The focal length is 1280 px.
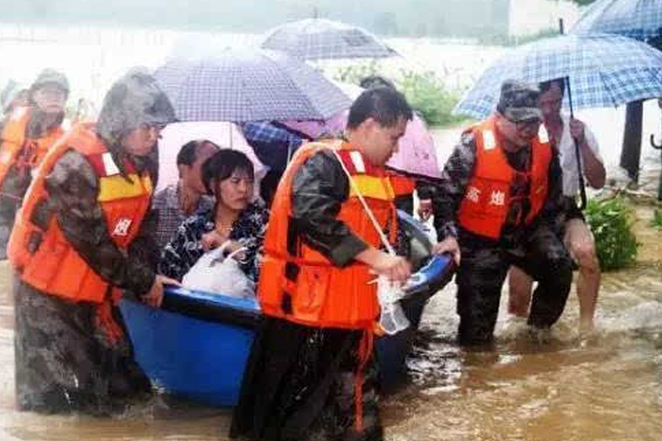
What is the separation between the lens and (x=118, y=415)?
5.63 m

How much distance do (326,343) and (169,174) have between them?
2450 millimetres

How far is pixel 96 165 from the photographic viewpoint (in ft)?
16.9

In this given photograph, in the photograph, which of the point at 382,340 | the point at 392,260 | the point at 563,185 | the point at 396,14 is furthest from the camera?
the point at 396,14

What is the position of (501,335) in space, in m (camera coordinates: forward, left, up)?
(7.46, -1.00, -0.67)

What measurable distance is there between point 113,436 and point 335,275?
127 centimetres

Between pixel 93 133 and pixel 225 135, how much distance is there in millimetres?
2263

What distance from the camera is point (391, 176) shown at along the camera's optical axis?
6.74 meters

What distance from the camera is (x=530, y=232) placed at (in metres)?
6.96

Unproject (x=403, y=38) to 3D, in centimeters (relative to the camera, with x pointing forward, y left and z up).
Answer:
(4398, -249, 625)

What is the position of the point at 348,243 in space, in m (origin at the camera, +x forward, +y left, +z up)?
(4.69, -0.07, -0.09)

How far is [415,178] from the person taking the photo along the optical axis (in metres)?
6.99

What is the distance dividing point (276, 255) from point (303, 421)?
698mm

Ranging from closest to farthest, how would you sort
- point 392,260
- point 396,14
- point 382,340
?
point 392,260 < point 382,340 < point 396,14

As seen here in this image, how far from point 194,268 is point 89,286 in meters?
0.64

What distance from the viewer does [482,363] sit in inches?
271

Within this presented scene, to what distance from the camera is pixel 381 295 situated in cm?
501

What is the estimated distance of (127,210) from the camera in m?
5.30

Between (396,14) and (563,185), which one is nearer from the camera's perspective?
(563,185)

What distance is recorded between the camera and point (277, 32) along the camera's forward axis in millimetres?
9594

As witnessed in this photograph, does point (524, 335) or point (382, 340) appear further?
point (524, 335)

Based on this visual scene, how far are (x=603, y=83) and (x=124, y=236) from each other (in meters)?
2.94

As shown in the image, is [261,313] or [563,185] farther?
[563,185]
